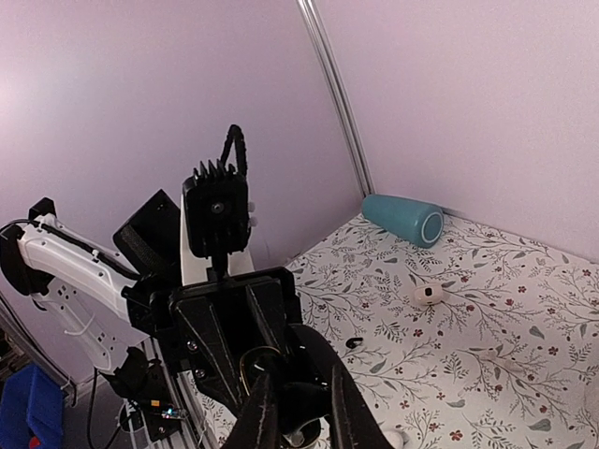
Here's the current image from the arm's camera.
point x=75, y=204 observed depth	0.56m
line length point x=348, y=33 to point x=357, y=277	0.58m
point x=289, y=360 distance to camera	0.14m
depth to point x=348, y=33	0.68m
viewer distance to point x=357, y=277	0.68m
